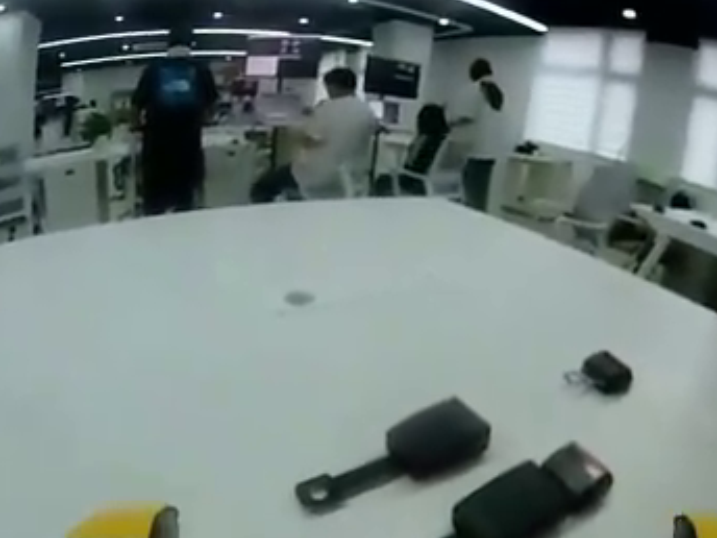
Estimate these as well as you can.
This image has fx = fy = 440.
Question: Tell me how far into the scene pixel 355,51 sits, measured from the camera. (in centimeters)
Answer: About 603.6cm.

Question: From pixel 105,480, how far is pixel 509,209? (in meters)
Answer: Somewhere around 4.069m.

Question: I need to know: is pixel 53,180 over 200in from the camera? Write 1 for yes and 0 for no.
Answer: 0

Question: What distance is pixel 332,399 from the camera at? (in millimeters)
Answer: Depth: 406mm.

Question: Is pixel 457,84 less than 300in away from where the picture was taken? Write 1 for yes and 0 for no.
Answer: 1

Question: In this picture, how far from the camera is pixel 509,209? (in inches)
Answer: About 155.3in from the camera.

